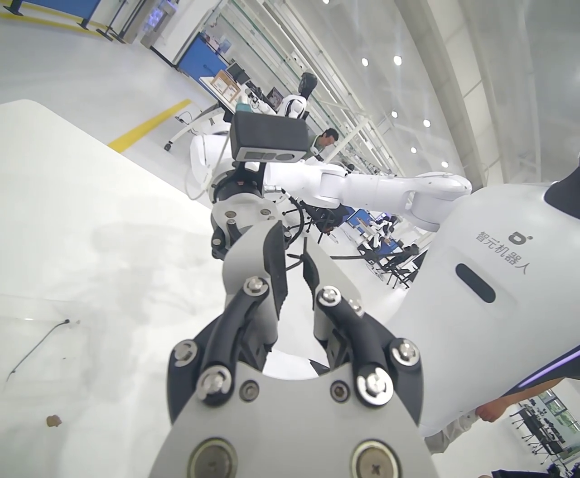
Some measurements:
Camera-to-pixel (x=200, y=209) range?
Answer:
Approximately 0.65 metres.
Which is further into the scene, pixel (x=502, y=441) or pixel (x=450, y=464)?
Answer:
Pixel (x=502, y=441).
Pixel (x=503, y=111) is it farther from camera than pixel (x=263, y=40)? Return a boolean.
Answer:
False
